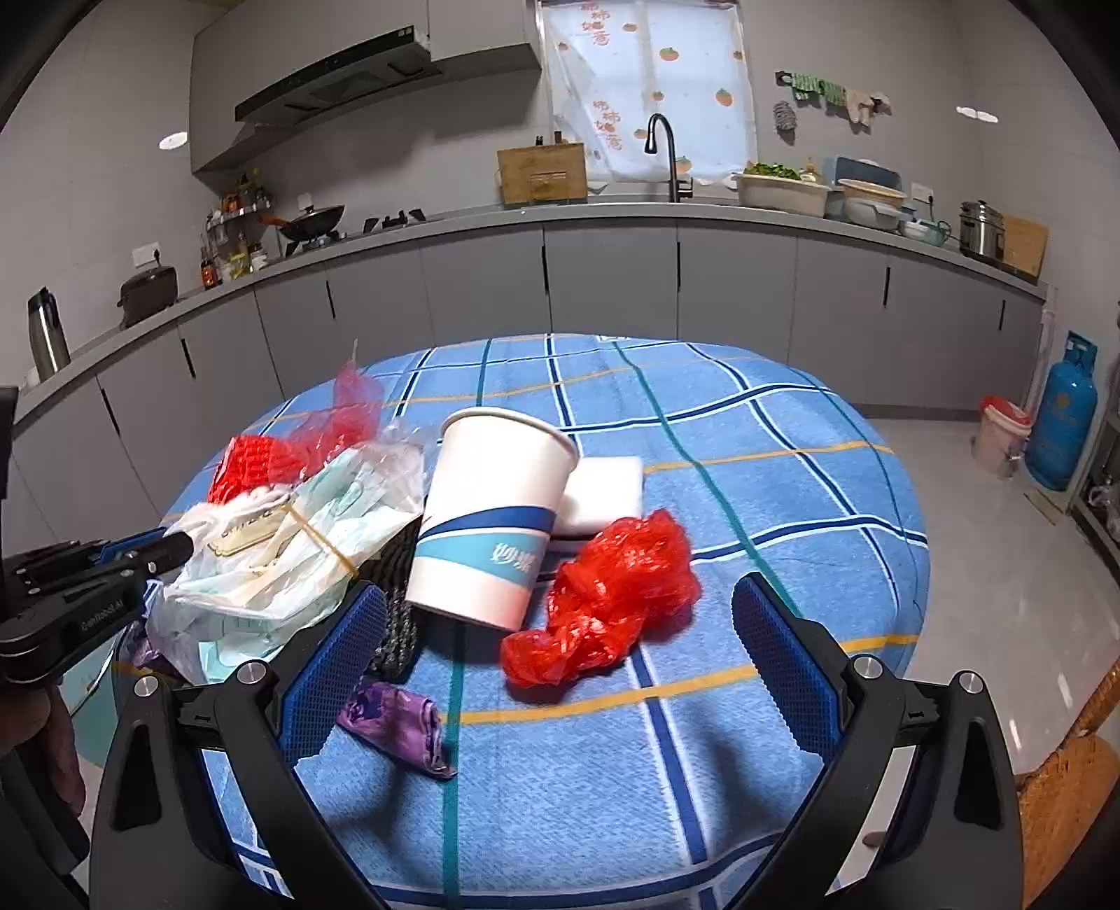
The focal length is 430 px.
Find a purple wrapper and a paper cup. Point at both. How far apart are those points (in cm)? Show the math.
Purple wrapper: pixel (390, 718), depth ≈ 11.8 cm
Paper cup: pixel (503, 465), depth ≈ 18.0 cm
Difference across the image ≈ 9.0 cm
Depth difference = 18.0 - 11.8 = 6.2 cm
Total distance = sqrt(difference across the image^2 + depth difference^2) = sqrt(9.0^2 + 6.2^2) = 10.9 cm
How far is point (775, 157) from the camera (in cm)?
140.9
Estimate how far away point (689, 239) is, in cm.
120.3
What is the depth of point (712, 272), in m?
1.251
